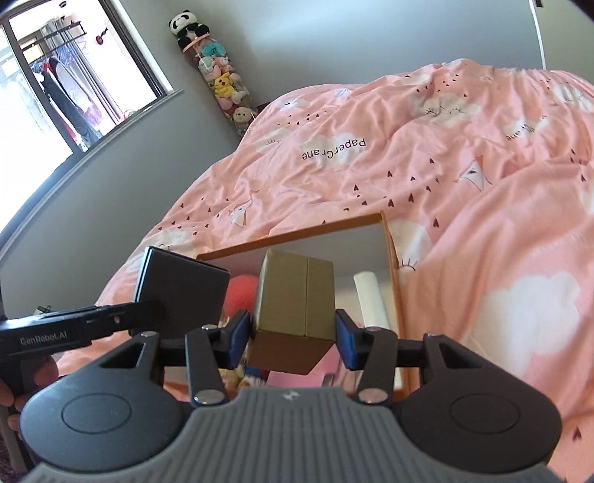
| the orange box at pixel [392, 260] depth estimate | 285 millimeters |
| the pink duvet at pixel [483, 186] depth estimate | 392 millimeters |
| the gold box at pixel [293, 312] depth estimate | 128 millimeters |
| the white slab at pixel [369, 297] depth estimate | 324 millimeters |
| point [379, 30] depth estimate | 1406 millimeters |
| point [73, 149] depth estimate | 1216 millimeters |
